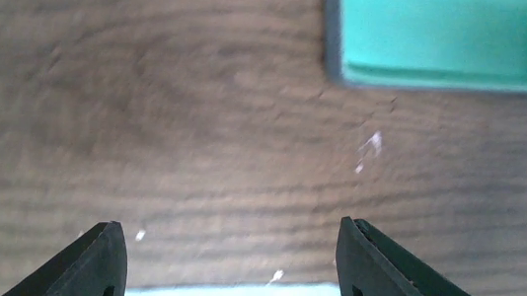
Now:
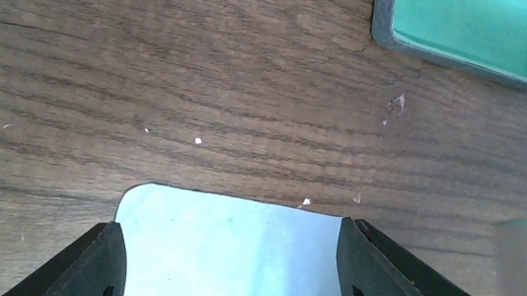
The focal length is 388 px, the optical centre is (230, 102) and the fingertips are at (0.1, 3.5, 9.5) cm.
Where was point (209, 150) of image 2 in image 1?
[155, 243]
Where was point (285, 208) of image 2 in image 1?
[255, 287]
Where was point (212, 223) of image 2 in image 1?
out of view
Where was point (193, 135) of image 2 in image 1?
[134, 231]
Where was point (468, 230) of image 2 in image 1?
[482, 267]
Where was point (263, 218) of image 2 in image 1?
out of view
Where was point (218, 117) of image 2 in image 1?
[159, 206]
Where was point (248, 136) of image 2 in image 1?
[197, 218]
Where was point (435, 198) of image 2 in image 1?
[435, 239]
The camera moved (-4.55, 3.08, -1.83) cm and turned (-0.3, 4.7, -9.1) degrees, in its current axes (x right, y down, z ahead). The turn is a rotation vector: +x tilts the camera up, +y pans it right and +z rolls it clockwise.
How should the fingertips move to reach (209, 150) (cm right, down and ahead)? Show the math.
In image 1: (155, 243)
Lens distortion: small
With the camera's turn undone = (155, 243) rotated by (0.3, -4.7, 9.1) degrees = (100, 227)
Shift in x = 100 - 209 = -109 px
Pixels from centre = 100 - 230 = -130 px
Depth = (focal length * move right - pixels from centre * move ahead) / shift = (388 * (-4.55) - (-130) * (-1.83)) / (-109) = (-1765.4 - 237.9) / (-109) = -2003.3 / (-109) = 18.4 cm
Right of the camera = (x - centre x) * depth / focal length = (209 - 230) * 18.4 / 388 = -1.0 cm
Down from the camera = (y - centre y) * depth / focal length = (150 - 102) * 18.4 / 388 = 2.3 cm
Offset = (right, down, depth) - fingertips = (-1.0, 2.3, 18.4) - (0.1, 3.5, 9.5) = (-1.1, -1.2, 8.9) cm
Is that point where the fingertips would close? no
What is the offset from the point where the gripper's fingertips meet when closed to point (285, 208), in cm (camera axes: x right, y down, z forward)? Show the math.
In image 1: (255, 287)
Lens distortion: small
With the camera's turn undone = (255, 287) rotated by (0.3, -4.7, 9.1) degrees = (194, 284)
Shift in x = 194 - 285 = -91 px
Pixels from centre = 194 - 230 = -36 px
Depth = (focal length * move right - pixels from centre * move ahead) / shift = (388 * (-4.55) - (-36) * (-1.83)) / (-91) = (-1765.4 - 65.88) / (-91) = -1831.28 / (-91) = 20.1 cm
Right of the camera = (x - centre x) * depth / focal length = (285 - 230) * 20.1 / 388 = 2.8 cm
Down from the camera = (y - centre y) * depth / focal length = (208 - 102) * 20.1 / 388 = 5.5 cm
Offset = (right, down, depth) - fingertips = (2.8, 5.5, 20.1) - (0.1, 3.5, 9.5) = (2.7, 2.0, 10.6) cm
Is that point where the fingertips would close? no
